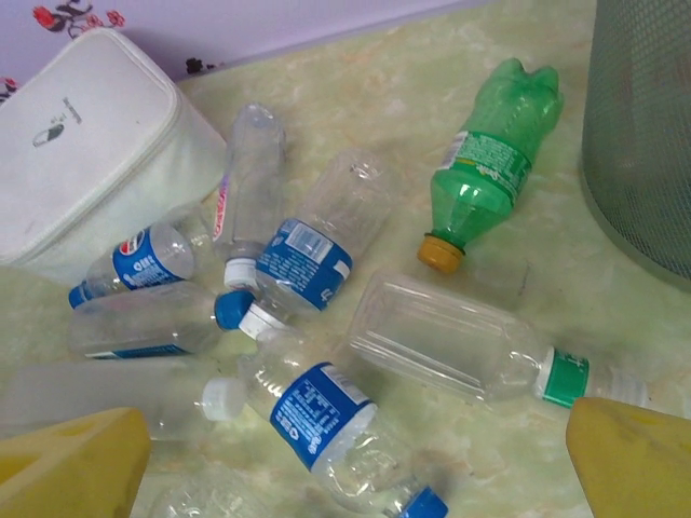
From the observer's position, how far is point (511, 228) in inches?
12.44

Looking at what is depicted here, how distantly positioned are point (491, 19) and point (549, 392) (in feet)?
1.188

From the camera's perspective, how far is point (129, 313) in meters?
0.335

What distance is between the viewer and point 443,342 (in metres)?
0.243

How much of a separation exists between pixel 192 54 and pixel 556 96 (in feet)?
1.519

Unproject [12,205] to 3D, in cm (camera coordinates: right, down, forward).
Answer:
(-31.3, -5.0, 38.7)

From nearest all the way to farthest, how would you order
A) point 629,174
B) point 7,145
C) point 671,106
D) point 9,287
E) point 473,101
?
point 671,106 < point 629,174 < point 473,101 < point 7,145 < point 9,287

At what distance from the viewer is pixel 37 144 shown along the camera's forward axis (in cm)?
42.1

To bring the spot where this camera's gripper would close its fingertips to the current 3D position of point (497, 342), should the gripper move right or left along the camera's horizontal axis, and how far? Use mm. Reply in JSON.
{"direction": "right", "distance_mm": 81}

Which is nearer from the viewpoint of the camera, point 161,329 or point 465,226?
point 465,226

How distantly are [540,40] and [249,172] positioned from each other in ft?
0.950

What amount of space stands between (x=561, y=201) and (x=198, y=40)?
0.475 metres

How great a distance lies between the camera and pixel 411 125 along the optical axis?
389 millimetres

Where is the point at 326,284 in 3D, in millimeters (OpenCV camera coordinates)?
(-16, 18, 301)

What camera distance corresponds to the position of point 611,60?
201 millimetres

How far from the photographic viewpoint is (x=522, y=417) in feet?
0.860

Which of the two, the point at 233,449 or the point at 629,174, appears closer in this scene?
the point at 629,174

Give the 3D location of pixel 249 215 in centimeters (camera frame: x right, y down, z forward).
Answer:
(-8.0, -3.6, 34.2)

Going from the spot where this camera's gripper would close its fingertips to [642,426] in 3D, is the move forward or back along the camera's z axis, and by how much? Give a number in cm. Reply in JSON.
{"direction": "back", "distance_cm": 1.9}

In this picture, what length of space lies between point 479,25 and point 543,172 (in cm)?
18.7

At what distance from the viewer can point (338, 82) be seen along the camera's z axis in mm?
446

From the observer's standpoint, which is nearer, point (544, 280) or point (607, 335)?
point (607, 335)

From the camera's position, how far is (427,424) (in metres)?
0.279

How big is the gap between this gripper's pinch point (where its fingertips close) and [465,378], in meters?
0.159

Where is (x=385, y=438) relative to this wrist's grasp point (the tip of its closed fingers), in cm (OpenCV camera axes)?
(2.0, 6.8, 15.3)

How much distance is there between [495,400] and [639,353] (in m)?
0.102

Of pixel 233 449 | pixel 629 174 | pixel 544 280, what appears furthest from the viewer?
pixel 233 449
